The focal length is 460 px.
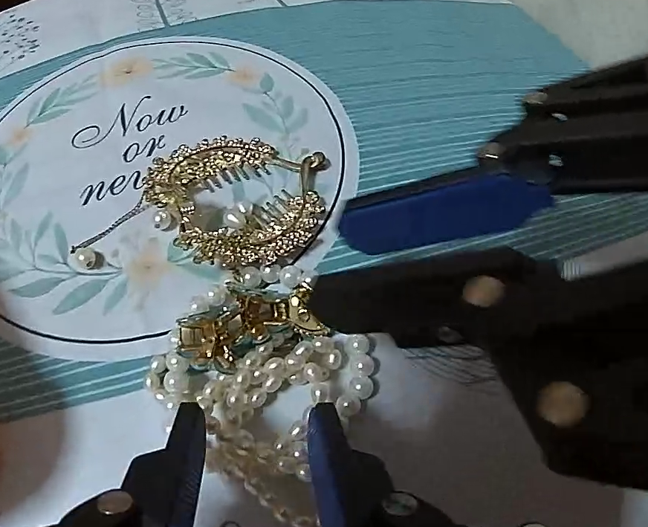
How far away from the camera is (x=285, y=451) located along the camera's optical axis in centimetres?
13.1

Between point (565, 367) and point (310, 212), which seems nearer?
point (565, 367)

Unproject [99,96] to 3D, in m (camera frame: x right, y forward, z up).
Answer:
(-0.118, 0.216, 0.094)

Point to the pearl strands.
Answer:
(282, 372)

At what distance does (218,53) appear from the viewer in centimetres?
24.3

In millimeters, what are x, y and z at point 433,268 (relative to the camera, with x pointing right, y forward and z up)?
(23, 93, -1)

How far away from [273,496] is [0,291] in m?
0.132

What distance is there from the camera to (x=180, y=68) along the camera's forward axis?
0.232 metres

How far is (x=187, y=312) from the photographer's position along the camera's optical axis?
15.0 cm

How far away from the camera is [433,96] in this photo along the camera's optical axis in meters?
0.237

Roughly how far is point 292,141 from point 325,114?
27mm

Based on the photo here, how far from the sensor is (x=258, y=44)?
250 millimetres

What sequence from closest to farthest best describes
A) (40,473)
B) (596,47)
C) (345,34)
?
(40,473)
(345,34)
(596,47)

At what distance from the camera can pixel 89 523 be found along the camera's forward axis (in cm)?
6.2

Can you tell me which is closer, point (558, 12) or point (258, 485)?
point (258, 485)

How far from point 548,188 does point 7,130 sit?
0.823ft

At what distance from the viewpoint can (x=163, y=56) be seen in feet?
0.782

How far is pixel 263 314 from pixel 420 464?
7.1 cm
